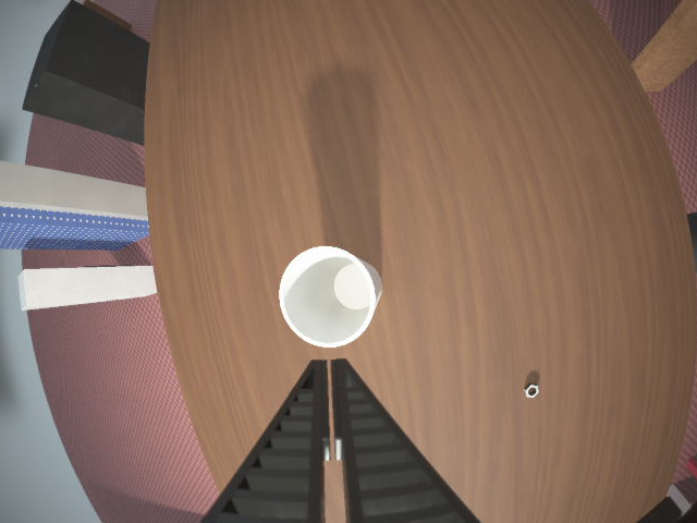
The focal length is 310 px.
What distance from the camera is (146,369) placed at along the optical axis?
1549 millimetres

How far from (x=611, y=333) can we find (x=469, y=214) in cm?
19.5

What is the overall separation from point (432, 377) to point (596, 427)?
0.206 m

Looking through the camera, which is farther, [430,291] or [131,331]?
[131,331]

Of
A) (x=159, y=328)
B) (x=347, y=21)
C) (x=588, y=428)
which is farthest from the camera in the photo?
(x=159, y=328)

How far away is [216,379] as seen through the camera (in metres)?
0.349

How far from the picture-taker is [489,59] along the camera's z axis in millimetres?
255

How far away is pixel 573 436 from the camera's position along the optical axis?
23.3 centimetres

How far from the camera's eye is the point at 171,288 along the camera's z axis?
0.368 metres

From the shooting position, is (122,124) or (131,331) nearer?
(122,124)

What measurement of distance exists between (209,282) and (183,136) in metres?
0.209

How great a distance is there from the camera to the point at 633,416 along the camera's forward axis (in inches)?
8.29

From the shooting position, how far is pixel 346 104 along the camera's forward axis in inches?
11.74

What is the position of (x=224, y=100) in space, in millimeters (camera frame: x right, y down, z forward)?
(-158, -210, 343)

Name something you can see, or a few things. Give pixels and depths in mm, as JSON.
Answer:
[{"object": "nut", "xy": [532, 393], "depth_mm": 247}, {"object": "cup", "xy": [329, 295], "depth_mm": 288}]

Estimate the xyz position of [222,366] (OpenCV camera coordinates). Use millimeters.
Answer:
(-154, 131, 346)

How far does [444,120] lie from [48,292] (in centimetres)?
149.5

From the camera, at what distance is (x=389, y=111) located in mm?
286
